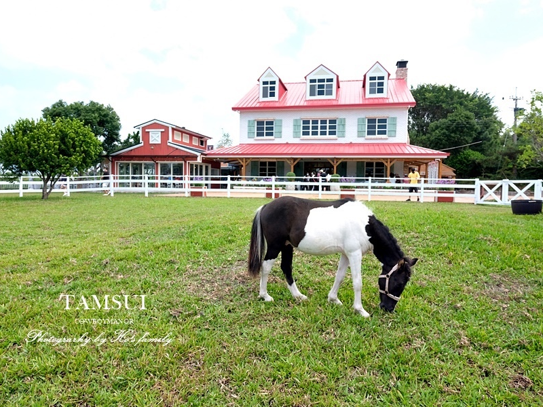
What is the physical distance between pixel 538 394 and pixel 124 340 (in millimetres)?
3473

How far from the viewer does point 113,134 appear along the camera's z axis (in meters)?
30.9

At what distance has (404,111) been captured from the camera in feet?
68.7

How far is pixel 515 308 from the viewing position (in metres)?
3.75

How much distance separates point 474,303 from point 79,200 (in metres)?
15.7

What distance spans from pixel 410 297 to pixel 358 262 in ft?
3.72

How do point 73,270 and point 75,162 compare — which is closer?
point 73,270

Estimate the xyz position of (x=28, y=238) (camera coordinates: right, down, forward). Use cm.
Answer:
(-486, 70, 683)

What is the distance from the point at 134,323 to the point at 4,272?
2.68m

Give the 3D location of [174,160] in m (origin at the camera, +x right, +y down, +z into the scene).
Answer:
(-7.07, -3.16, 24.65)

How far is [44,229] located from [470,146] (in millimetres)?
39074

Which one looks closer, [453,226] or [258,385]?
[258,385]

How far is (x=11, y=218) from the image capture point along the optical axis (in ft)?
30.6

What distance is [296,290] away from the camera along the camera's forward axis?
13.0 ft

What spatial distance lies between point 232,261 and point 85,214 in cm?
728

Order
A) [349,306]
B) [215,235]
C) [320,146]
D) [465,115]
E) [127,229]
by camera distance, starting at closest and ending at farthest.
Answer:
[349,306] → [215,235] → [127,229] → [320,146] → [465,115]

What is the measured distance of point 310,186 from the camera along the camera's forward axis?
18.4 meters

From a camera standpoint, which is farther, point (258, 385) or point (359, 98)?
point (359, 98)

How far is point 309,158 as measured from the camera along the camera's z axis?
22297 millimetres

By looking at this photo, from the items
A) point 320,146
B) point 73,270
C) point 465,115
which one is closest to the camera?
point 73,270

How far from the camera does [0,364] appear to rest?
273 centimetres

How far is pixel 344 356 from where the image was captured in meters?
2.92

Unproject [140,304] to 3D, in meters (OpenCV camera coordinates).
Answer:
(-1.48, 1.15, 3.83)
